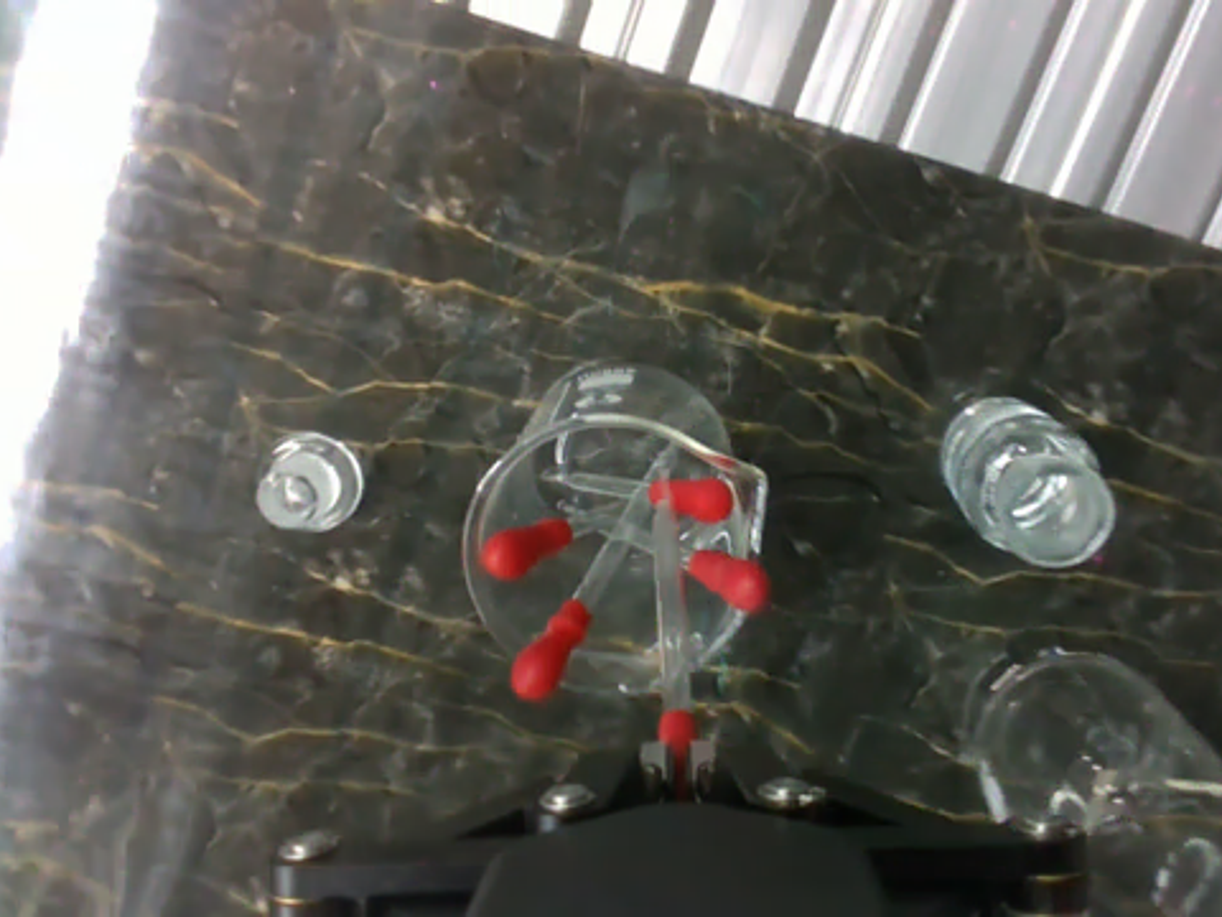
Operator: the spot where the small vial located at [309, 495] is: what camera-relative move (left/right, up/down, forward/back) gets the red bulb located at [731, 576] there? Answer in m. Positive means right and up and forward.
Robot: -0.153, 0.018, 0.106
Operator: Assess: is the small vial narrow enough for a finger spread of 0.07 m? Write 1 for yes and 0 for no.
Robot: 1
